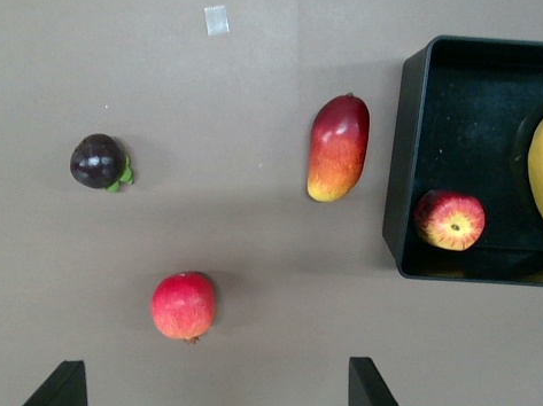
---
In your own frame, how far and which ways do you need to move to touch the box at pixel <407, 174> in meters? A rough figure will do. Right: 0.17 m, up: 0.06 m, forward: 0.28 m
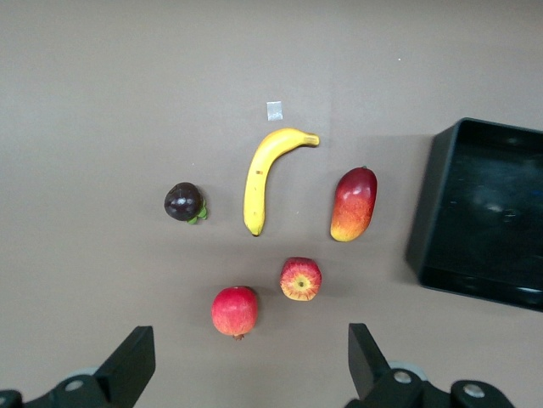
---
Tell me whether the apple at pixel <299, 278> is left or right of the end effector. Right
